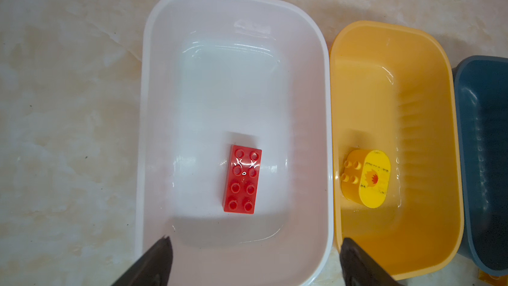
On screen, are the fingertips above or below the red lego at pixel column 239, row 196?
In the photo, the fingertips are below the red lego at pixel column 239, row 196.
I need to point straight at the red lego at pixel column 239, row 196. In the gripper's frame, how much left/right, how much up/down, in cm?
The alignment correction needed for the red lego at pixel column 239, row 196 in the end effector's frame is 1.6cm left and 6.3cm down.
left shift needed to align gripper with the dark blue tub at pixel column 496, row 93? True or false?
false
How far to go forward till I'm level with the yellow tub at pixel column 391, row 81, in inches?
The along-axis distance from the fingertips to the yellow tub at pixel column 391, row 81 works out to 8.9in.
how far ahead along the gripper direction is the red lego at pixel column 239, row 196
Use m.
Along the tool axis, the red lego at pixel column 239, row 196 sits beyond the tool tip by 0.099m.
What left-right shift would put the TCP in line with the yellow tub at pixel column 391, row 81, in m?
The horizontal offset in the image from the tool tip to the yellow tub at pixel column 391, row 81 is 0.198m right.
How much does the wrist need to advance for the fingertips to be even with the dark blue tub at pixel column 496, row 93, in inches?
To be level with the dark blue tub at pixel column 496, row 93, the gripper must still advance 9.2in.
